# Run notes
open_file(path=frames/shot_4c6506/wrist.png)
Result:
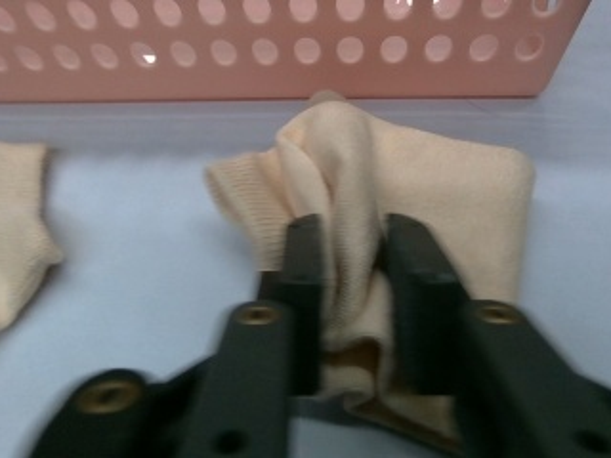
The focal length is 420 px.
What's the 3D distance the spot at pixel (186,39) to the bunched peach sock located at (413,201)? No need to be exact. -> The distance of the spot at pixel (186,39) from the bunched peach sock located at (413,201) is about 0.10m.
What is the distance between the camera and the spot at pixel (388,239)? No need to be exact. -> From where the picture was taken, the spot at pixel (388,239) is about 0.09m away.
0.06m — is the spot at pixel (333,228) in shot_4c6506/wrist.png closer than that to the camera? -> no
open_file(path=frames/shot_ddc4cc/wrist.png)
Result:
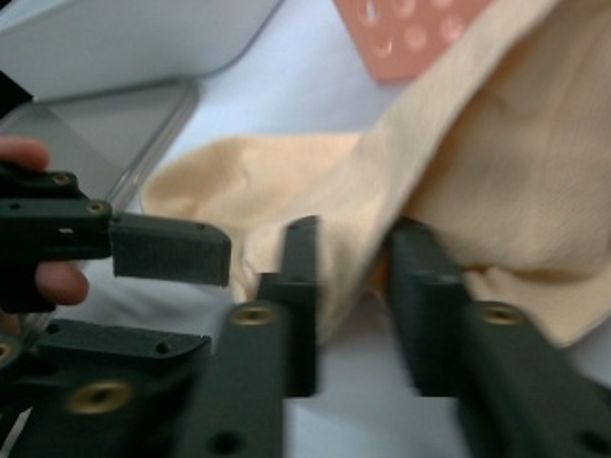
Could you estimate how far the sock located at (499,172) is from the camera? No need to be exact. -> Seen from the camera, the sock located at (499,172) lies at a depth of 0.09m.
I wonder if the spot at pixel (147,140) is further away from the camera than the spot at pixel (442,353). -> yes
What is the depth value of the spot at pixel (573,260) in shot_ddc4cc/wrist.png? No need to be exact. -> Along the camera's viewing axis, the spot at pixel (573,260) in shot_ddc4cc/wrist.png is 0.09m out.
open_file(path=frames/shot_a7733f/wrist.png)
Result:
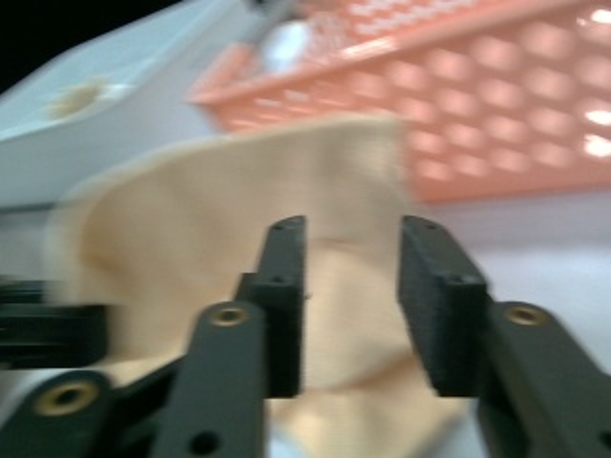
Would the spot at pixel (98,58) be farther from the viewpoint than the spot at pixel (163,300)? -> yes
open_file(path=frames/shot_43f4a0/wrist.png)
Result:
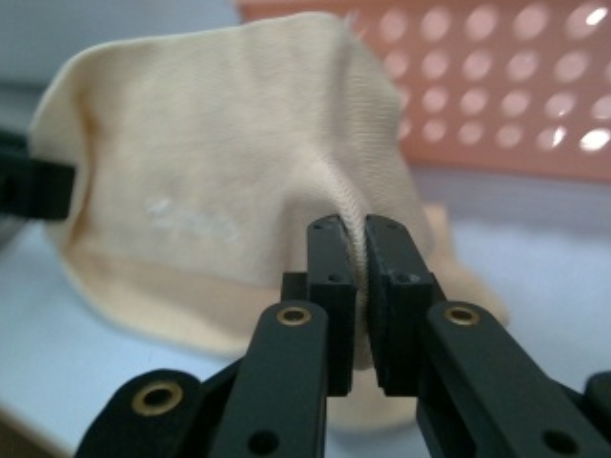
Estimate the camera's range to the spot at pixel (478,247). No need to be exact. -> Looking through the camera, the spot at pixel (478,247) is about 0.16m away.
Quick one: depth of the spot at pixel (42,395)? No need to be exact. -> The spot at pixel (42,395) lies at roughly 0.16m from the camera.
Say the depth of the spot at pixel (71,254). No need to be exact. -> The distance from the camera to the spot at pixel (71,254) is 0.18m.
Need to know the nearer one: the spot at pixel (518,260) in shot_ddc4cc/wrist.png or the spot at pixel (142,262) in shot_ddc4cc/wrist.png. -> Of the spot at pixel (518,260) in shot_ddc4cc/wrist.png and the spot at pixel (142,262) in shot_ddc4cc/wrist.png, the one in front from the camera's view is the spot at pixel (518,260) in shot_ddc4cc/wrist.png.
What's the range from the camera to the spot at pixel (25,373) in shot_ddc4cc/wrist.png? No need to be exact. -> From the lens, the spot at pixel (25,373) in shot_ddc4cc/wrist.png is about 0.09m away.
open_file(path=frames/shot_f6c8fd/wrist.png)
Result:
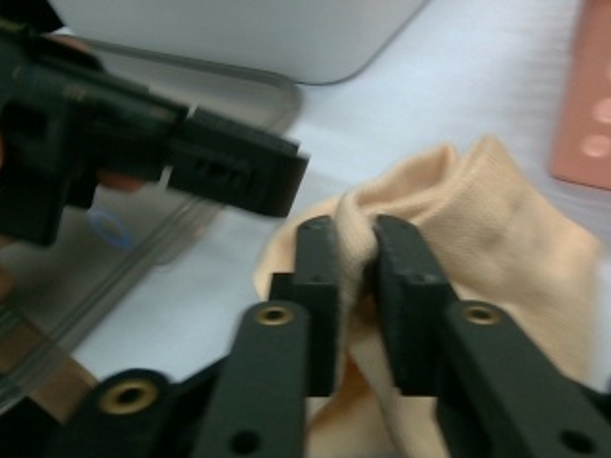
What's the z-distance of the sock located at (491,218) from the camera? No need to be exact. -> The sock located at (491,218) lies at roughly 0.10m from the camera.
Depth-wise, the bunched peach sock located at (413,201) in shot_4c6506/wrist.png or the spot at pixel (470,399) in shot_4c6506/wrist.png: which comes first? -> Measured from the camera, the closer of the bunched peach sock located at (413,201) in shot_4c6506/wrist.png and the spot at pixel (470,399) in shot_4c6506/wrist.png is the spot at pixel (470,399) in shot_4c6506/wrist.png.
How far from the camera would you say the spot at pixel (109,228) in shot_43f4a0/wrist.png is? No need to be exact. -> The z-distance from the camera to the spot at pixel (109,228) in shot_43f4a0/wrist.png is 0.18m.
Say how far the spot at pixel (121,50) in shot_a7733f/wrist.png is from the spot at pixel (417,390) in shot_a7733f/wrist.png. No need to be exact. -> Between the spot at pixel (121,50) in shot_a7733f/wrist.png and the spot at pixel (417,390) in shot_a7733f/wrist.png, the distance is 0.55m.
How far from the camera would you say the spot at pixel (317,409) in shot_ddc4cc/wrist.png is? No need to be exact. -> The spot at pixel (317,409) in shot_ddc4cc/wrist.png is at a depth of 0.12m.
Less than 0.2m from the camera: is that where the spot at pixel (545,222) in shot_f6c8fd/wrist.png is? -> yes
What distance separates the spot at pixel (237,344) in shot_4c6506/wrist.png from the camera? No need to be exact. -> Seen from the camera, the spot at pixel (237,344) in shot_4c6506/wrist.png lies at a depth of 0.06m.
